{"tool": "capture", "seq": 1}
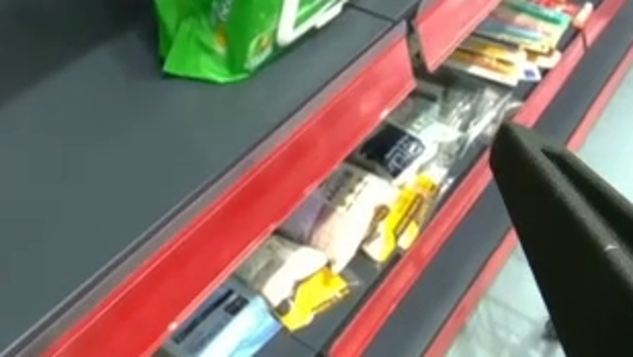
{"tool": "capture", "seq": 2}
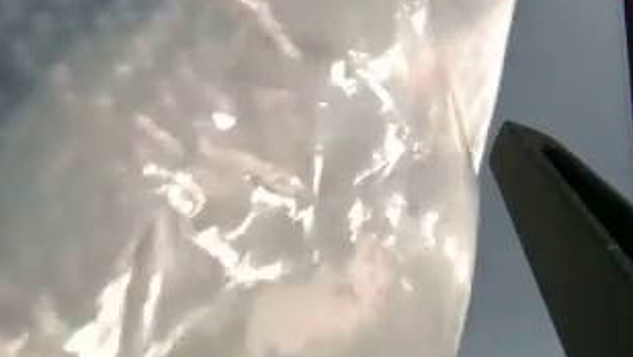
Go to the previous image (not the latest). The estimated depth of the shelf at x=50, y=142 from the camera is 35.2 cm.
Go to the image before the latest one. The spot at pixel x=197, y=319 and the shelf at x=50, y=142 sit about 40.4 cm from each other.
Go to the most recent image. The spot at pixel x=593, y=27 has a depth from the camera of 36.2 cm.
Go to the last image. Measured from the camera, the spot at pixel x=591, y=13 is 36.9 cm away.
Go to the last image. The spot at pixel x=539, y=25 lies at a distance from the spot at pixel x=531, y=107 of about 5.9 cm.
